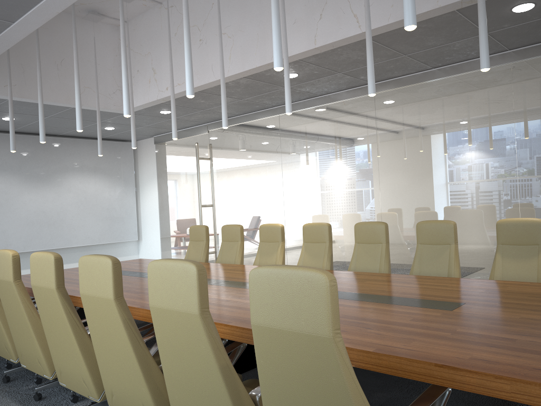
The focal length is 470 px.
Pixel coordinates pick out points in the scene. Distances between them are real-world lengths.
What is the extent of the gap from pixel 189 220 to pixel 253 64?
5228 mm

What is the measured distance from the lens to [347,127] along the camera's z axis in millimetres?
7787

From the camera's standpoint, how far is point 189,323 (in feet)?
7.79

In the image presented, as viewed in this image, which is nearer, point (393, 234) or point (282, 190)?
point (393, 234)

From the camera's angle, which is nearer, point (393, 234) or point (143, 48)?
point (393, 234)

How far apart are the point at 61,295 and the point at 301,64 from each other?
421 cm

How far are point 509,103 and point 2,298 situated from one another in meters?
6.26

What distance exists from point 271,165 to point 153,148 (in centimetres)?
394

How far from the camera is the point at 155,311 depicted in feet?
8.39

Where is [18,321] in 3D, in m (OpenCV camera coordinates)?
(-2.20, 1.04, 4.10)

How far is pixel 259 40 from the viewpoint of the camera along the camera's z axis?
20.1 ft

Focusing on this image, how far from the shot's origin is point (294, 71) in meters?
6.49

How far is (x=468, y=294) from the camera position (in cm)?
360

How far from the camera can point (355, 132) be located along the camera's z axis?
25.2 ft

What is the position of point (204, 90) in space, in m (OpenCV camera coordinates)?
(-1.02, -1.75, 7.25)

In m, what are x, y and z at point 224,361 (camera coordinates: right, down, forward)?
(-0.23, 0.80, 2.36)

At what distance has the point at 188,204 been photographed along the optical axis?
1064 centimetres

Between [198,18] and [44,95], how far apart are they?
2.72 meters

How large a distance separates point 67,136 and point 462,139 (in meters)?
8.44

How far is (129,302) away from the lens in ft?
13.3

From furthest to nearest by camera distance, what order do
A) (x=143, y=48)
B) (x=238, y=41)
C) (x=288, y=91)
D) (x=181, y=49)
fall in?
1. (x=143, y=48)
2. (x=181, y=49)
3. (x=238, y=41)
4. (x=288, y=91)

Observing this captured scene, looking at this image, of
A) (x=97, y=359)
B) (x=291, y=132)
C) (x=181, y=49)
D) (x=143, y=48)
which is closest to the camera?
(x=97, y=359)
